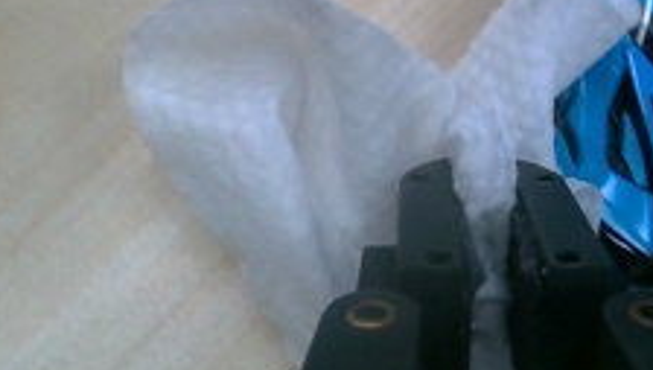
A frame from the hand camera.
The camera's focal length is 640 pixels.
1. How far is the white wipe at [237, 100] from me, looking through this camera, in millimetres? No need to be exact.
87 mm
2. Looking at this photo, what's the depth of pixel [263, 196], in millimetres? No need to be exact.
88 mm
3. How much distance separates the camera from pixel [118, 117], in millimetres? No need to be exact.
121 mm
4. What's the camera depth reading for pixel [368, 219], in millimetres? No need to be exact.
92 mm
